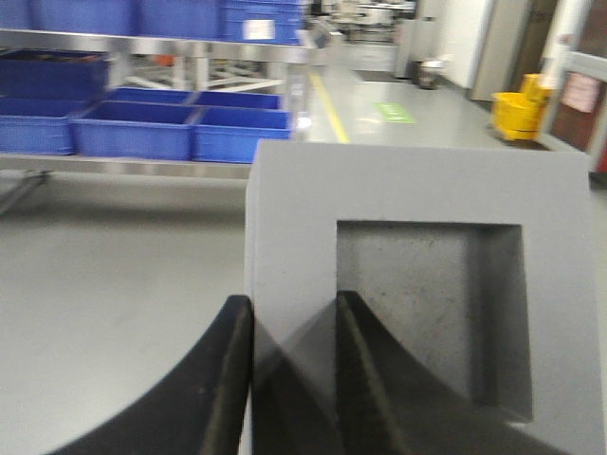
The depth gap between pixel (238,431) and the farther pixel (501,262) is 4 cm.
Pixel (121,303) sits 172 cm from the camera.
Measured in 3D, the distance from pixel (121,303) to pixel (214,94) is 124 cm.
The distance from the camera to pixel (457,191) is 12 cm.
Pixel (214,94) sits 249 cm from the camera.
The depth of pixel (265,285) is 11 cm.
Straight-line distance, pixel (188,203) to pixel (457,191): 247 cm.
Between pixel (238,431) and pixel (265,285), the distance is 3 cm.
